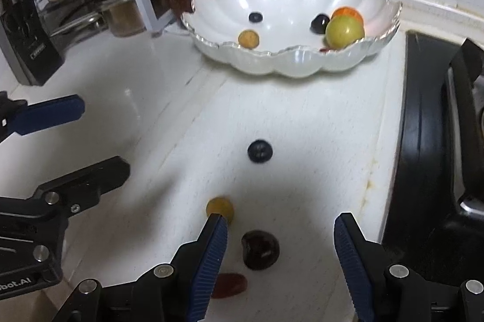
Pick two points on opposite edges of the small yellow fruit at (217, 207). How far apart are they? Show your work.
True span ~ 2.2 cm
Edges: (207, 203), (234, 213)
Apparent span = sqrt((234 - 207)**2 + (213 - 203)**2) = 29 px
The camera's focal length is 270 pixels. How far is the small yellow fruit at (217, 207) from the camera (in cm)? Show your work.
Depth = focal length * true span / apparent span = 270 * 2.2 / 29 = 20.5 cm
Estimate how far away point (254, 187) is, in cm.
22.5
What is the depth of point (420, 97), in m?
0.271
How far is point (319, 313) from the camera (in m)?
0.159
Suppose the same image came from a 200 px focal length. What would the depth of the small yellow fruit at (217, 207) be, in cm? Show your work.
Depth = focal length * true span / apparent span = 200 * 2.2 / 29 = 15.2 cm
